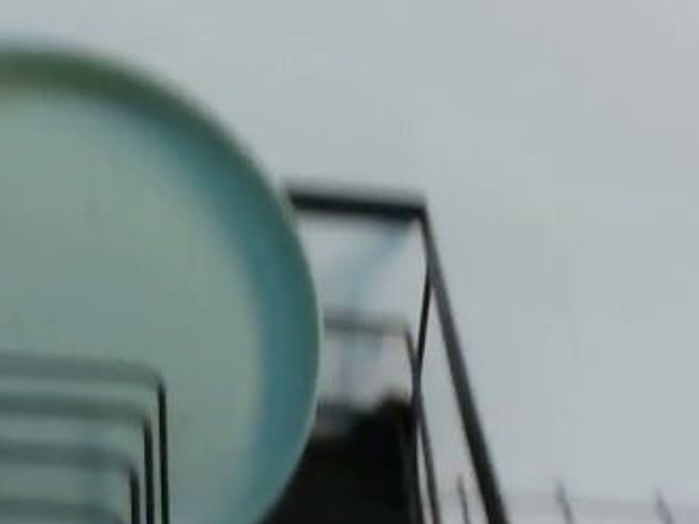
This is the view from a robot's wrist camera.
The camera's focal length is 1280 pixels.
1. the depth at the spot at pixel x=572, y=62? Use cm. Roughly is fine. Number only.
54
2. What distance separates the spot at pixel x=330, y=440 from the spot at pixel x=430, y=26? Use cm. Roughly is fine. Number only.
19
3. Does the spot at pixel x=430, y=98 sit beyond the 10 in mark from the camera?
Yes
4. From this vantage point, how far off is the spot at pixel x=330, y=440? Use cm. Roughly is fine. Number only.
57
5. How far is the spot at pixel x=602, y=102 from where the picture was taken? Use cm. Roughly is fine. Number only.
54
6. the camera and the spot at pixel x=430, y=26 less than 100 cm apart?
Yes
